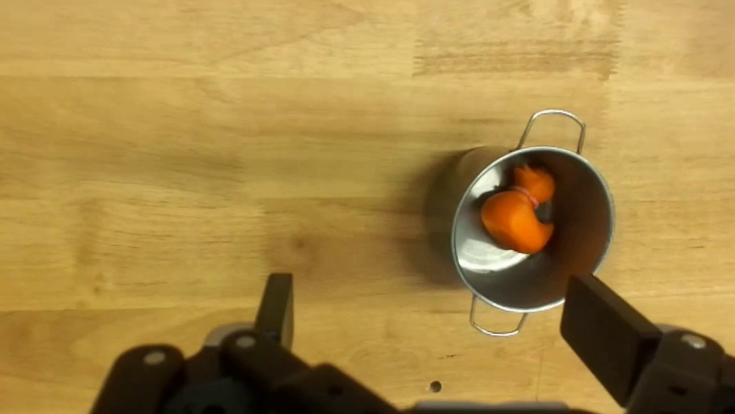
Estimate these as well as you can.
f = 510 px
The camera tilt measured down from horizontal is 77 deg.
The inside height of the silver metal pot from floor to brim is 66 millimeters.
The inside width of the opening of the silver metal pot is 91 millimeters.
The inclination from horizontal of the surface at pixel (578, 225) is 86 deg.
